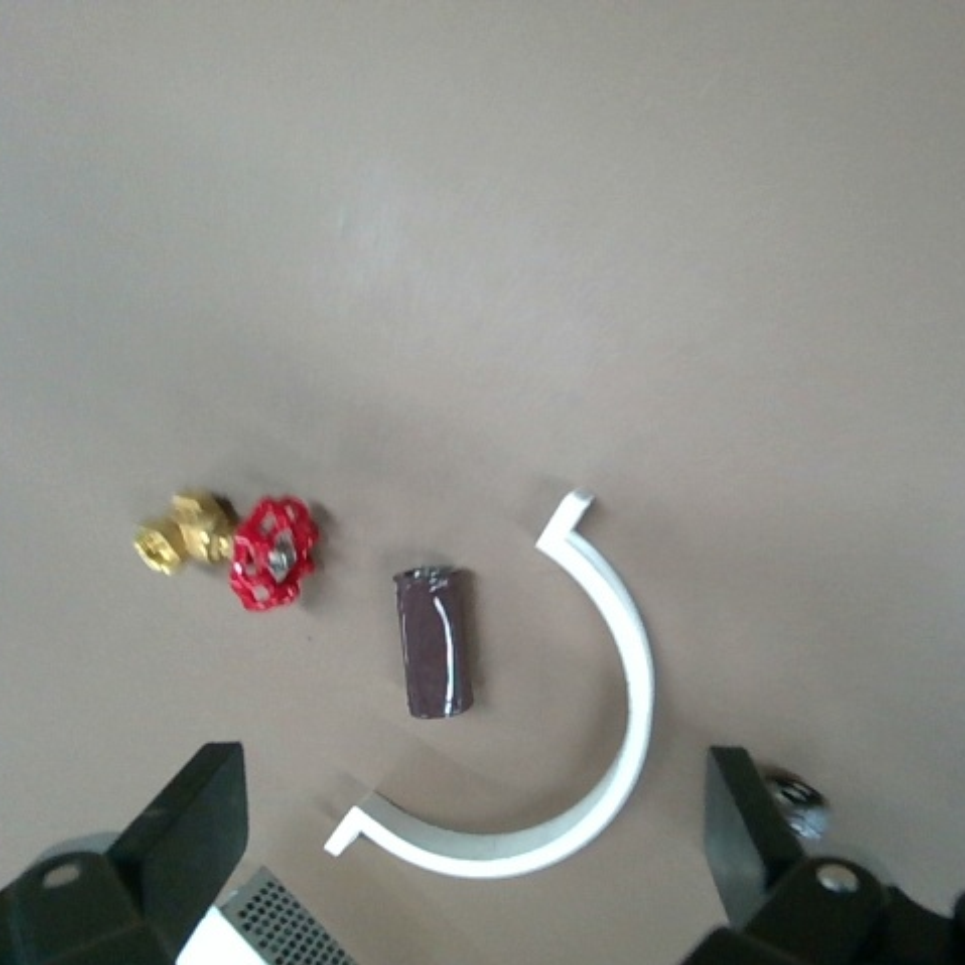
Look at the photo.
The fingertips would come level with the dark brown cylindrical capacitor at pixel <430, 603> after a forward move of 16.8cm.
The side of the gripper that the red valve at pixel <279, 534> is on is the left.
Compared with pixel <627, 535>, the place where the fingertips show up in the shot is lower.
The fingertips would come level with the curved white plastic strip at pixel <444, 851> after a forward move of 17.1cm.
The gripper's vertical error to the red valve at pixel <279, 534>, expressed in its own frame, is 2.9cm up.
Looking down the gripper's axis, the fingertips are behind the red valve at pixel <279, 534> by 17.1cm.
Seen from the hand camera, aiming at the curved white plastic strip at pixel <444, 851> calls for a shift down.
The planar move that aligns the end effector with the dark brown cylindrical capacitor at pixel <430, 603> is 3.0cm left and 0.0cm up.
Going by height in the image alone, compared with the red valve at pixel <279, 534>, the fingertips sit lower.
